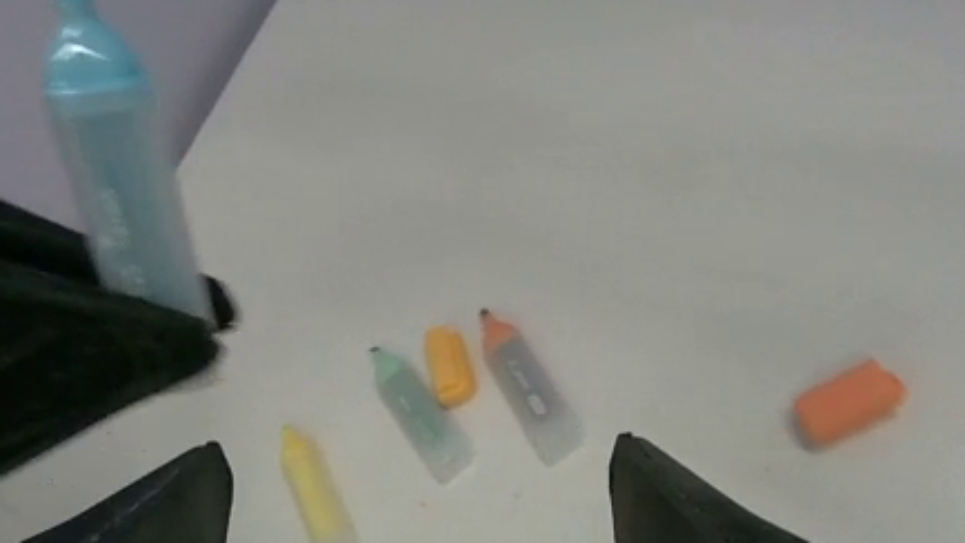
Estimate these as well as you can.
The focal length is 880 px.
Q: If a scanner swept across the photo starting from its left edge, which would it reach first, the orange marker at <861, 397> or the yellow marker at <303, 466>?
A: The yellow marker
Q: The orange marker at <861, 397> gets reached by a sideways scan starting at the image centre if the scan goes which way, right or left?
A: Right
